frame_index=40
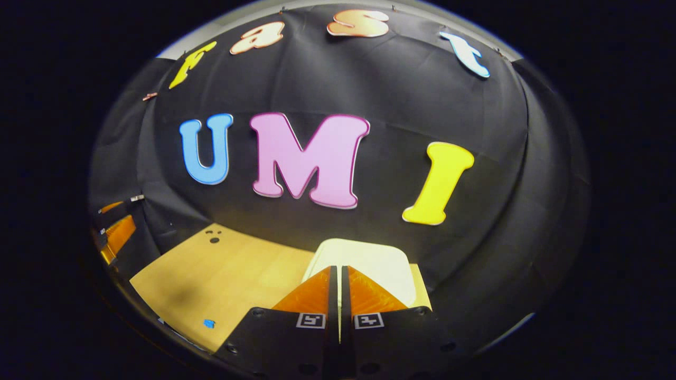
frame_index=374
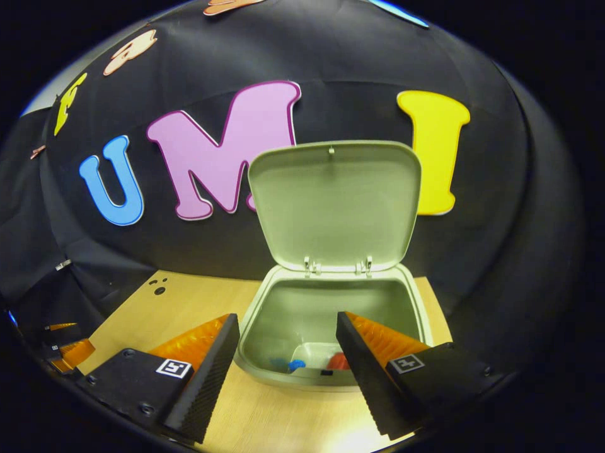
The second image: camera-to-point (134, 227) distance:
49.0 centimetres
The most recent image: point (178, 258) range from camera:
59.6 centimetres
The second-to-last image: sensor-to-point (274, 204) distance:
55.5 centimetres
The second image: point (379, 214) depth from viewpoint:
21.4 centimetres
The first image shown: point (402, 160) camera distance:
41.9 centimetres
